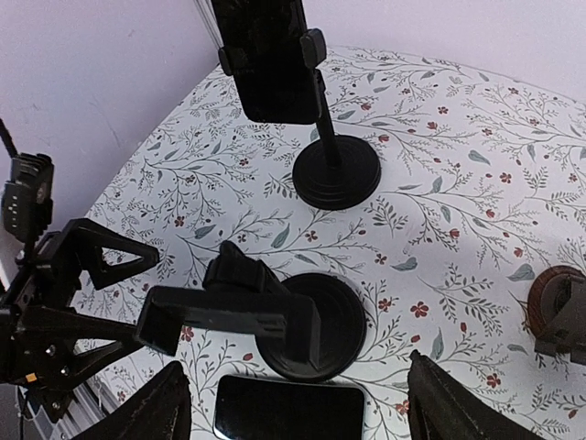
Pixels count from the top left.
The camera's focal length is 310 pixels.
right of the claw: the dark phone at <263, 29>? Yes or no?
no
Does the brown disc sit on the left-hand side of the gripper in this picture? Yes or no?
no
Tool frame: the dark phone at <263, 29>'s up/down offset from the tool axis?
126 millimeters up relative to the gripper axis.
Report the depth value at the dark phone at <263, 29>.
The camera is 194 millimeters from the dark phone at <263, 29>.
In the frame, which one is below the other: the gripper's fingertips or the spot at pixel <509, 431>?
The spot at pixel <509, 431> appears below the gripper's fingertips in the frame.
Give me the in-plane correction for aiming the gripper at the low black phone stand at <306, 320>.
Move 3 millimeters right and 14 millimeters up to align with the low black phone stand at <306, 320>.
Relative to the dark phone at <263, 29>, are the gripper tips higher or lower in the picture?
In the picture, the gripper tips appear lower than the dark phone at <263, 29>.
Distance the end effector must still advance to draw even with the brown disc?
98 millimeters ahead.
